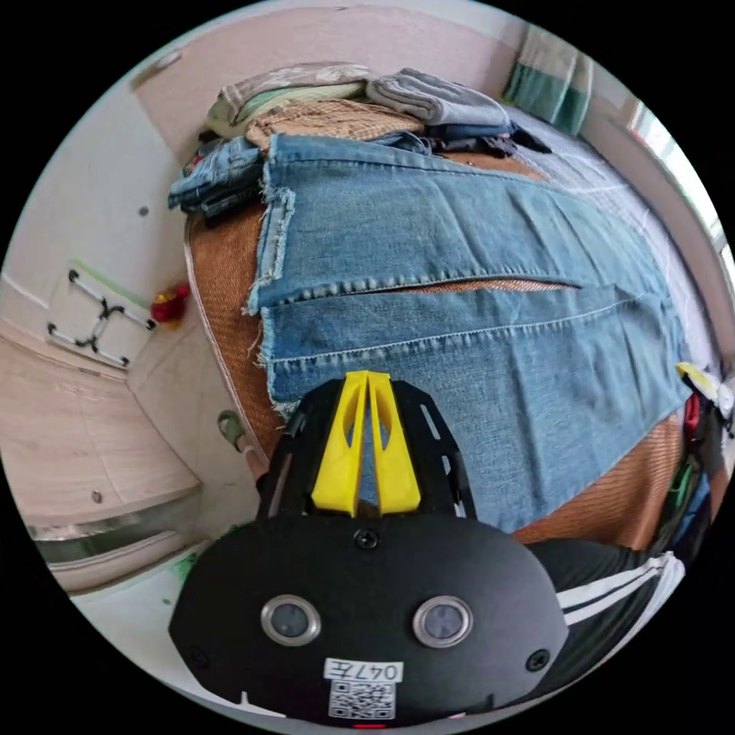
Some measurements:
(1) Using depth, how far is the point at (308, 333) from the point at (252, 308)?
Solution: Approximately 3 inches.
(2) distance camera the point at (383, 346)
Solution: Approximately 9 inches.
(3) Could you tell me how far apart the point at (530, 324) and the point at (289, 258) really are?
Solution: Approximately 14 inches.
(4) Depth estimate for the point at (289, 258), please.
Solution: Approximately 10 inches.
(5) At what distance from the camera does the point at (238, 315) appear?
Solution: Approximately 10 inches.
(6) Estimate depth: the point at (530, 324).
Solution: Approximately 10 inches.
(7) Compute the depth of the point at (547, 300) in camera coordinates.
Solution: Approximately 10 inches.
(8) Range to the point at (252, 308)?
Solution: Approximately 9 inches.
